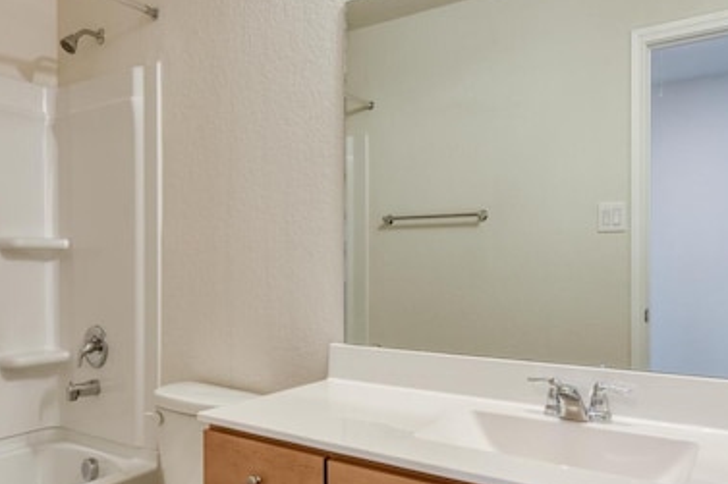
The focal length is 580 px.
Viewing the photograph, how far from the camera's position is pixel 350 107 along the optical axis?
1670 mm

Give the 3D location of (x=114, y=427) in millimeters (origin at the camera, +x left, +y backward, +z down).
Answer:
(973, -2204, 724)

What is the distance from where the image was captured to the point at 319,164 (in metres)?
1.71

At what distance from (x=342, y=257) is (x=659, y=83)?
2.93 feet

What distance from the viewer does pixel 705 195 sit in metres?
1.21

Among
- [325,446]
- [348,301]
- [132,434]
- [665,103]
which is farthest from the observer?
[132,434]

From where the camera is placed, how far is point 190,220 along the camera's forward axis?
2021 mm

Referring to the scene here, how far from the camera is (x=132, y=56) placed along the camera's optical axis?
2223 millimetres

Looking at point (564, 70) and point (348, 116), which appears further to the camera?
point (348, 116)

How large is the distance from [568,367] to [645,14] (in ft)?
2.61

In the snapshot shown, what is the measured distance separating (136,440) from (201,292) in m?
0.67

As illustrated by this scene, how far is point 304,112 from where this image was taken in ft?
5.73

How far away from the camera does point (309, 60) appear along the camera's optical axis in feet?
5.71

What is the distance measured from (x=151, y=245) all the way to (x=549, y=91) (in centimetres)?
147

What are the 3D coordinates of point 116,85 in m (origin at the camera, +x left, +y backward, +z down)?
(0.96, -2.23, -0.60)

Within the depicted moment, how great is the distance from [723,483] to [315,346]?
1.09 metres

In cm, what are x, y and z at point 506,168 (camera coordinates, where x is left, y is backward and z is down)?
(-35, -144, -18)

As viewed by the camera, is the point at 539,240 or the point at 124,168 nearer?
the point at 539,240

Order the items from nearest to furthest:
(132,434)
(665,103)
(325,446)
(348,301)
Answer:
(325,446), (665,103), (348,301), (132,434)

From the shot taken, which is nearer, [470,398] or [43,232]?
[470,398]

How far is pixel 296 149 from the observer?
1759mm

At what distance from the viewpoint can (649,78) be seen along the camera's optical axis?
1293 mm

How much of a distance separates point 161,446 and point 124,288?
0.63 meters
